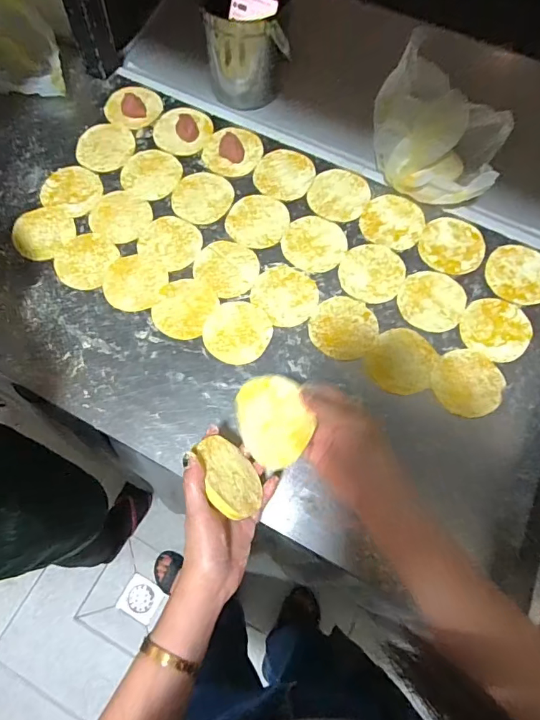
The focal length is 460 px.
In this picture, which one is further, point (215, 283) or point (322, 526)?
point (215, 283)

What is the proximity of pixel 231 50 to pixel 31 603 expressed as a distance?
51.27 inches

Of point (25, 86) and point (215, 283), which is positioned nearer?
point (215, 283)

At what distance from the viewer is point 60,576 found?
116.6 cm

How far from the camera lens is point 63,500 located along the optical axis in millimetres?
672

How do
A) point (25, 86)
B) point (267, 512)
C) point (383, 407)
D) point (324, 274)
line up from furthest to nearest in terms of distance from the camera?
1. point (25, 86)
2. point (324, 274)
3. point (383, 407)
4. point (267, 512)

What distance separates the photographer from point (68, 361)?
21.85 inches

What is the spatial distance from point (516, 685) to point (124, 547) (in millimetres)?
1101

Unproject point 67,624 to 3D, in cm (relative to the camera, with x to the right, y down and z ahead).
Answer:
(-53.2, 69.6, 112.7)

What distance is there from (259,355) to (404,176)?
306mm

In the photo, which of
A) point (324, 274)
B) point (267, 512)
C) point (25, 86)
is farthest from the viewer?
point (25, 86)

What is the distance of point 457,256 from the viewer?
644 mm

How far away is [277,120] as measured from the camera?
0.735 metres

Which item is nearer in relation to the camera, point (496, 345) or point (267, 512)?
point (267, 512)

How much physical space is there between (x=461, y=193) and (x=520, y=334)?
0.195m

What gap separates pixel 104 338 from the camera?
571mm

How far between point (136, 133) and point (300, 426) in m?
0.527

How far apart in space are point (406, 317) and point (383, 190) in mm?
197

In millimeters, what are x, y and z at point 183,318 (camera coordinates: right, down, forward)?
(-110, -50, 587)

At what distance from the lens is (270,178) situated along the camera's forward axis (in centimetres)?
67.9

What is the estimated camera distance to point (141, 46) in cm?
78.1

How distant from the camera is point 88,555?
1.129m

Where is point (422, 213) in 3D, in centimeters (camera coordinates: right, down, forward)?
(20.4, -19.5, 66.5)
